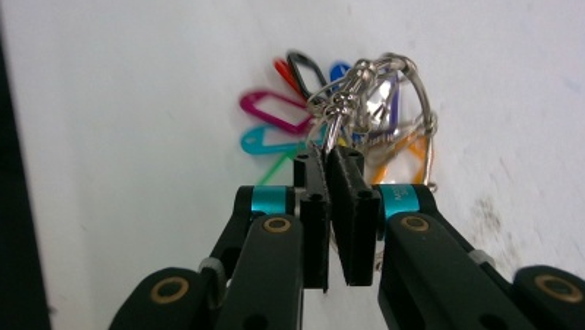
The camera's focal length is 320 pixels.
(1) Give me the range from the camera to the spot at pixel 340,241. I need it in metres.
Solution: ~0.094 m.
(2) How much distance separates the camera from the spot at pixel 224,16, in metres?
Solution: ~0.194 m.
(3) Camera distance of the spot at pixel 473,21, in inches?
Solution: ~7.9 in.
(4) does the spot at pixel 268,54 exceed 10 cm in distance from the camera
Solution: Yes.
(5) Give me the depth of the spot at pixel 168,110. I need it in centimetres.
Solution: ~17.6 cm.
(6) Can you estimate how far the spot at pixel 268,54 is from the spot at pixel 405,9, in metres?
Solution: ~0.094 m.
